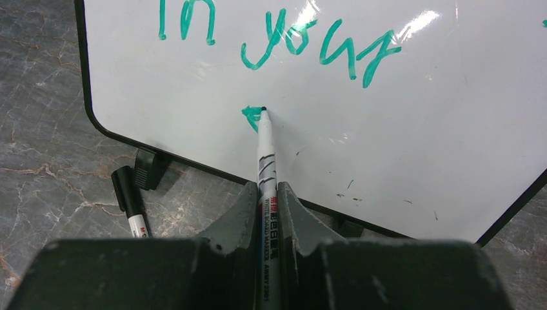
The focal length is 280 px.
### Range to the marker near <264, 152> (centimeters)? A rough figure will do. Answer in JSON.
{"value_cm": 15}

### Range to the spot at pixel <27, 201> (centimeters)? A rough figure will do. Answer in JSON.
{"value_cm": 21}

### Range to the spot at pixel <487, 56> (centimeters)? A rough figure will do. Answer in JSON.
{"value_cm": 14}

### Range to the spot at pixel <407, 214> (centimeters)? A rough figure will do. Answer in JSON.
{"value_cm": 19}

